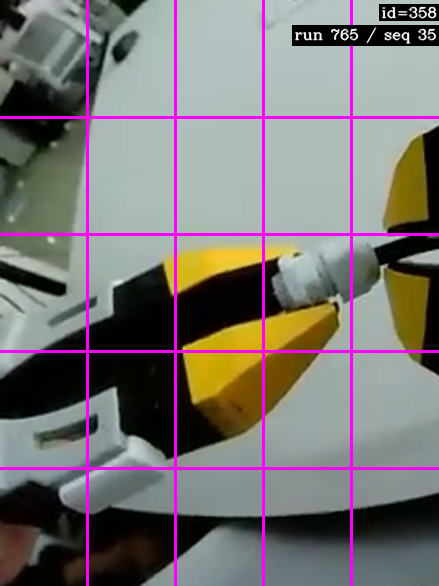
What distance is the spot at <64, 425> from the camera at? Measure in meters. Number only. 0.102
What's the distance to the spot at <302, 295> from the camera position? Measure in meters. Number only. 0.110
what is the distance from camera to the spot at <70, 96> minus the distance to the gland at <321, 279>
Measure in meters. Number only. 2.737
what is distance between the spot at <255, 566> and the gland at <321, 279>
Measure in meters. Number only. 0.256
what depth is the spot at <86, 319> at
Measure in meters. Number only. 0.133
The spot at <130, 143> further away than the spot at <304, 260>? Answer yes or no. Yes
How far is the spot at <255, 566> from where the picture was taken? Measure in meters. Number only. 0.245
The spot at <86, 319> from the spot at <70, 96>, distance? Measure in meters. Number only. 3.426
